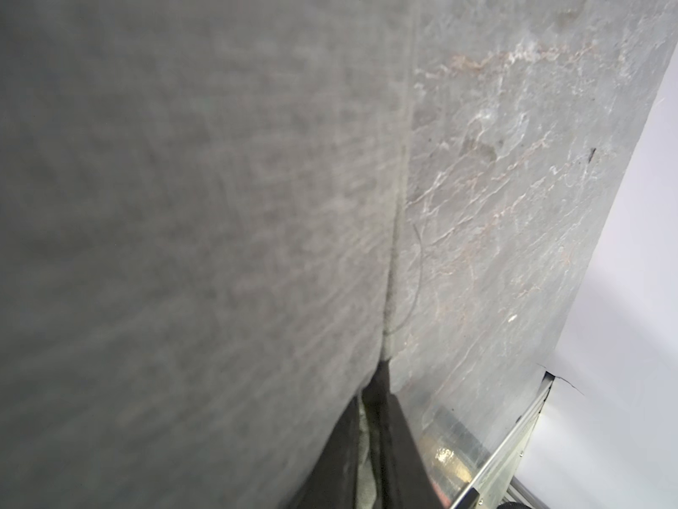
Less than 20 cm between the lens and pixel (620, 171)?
no
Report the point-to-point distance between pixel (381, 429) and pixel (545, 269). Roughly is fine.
20 cm
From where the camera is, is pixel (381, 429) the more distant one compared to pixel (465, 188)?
no
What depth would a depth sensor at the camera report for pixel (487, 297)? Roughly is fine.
16 cm
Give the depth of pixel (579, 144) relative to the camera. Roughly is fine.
16 cm
